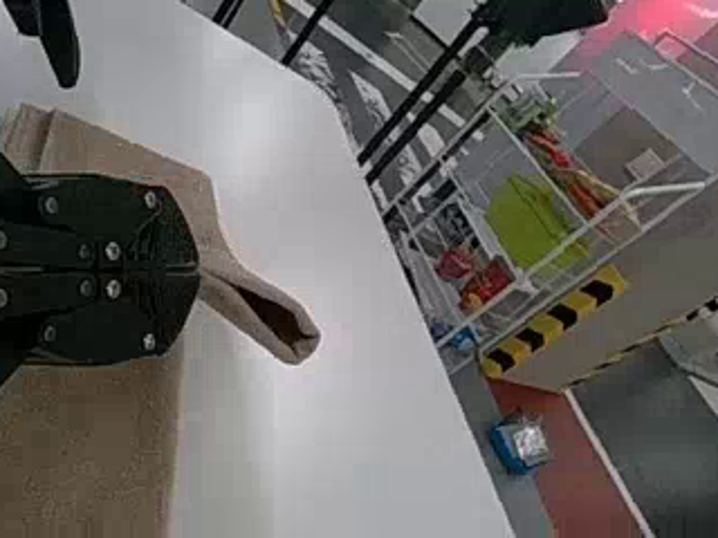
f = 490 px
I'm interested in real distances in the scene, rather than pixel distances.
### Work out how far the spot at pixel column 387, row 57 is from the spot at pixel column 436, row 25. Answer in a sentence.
That's roughly 2.78 m.

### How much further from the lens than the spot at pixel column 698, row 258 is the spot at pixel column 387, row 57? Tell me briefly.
Something like 4.10 m.

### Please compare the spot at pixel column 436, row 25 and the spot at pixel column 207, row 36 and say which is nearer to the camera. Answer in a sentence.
That's the spot at pixel column 207, row 36.

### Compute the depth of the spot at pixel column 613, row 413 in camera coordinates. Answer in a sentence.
It's 3.39 m away.

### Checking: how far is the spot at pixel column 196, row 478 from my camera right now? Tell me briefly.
Roughly 0.34 m from the viewpoint.

